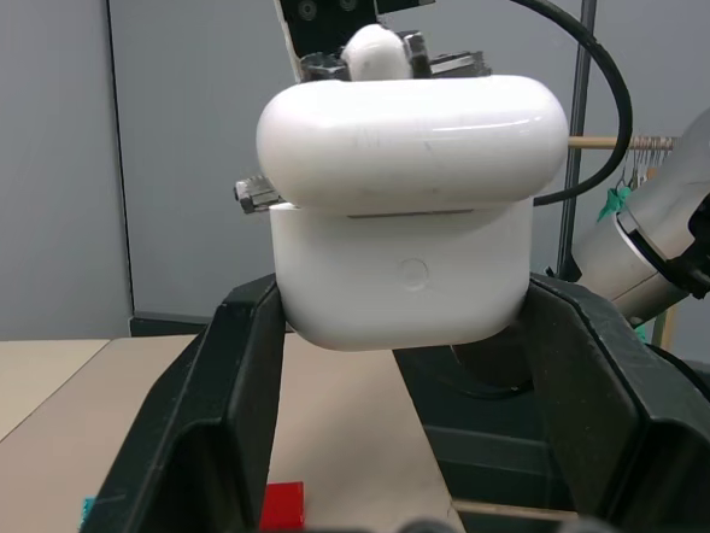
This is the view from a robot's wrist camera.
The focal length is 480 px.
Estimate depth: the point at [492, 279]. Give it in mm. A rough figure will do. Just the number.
90
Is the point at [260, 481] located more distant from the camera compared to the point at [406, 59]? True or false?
false
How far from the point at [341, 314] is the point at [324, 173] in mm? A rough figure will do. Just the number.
30
